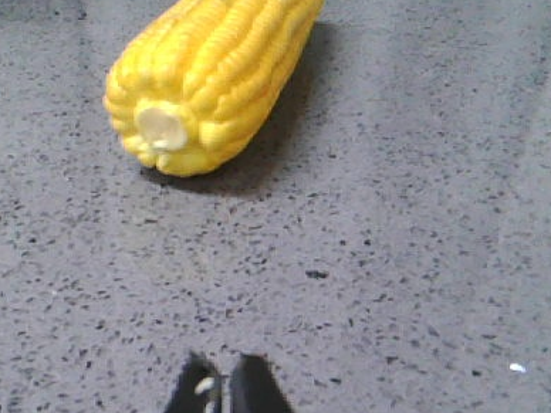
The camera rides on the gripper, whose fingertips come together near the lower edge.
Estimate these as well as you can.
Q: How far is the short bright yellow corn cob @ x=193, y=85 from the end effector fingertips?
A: 118 mm
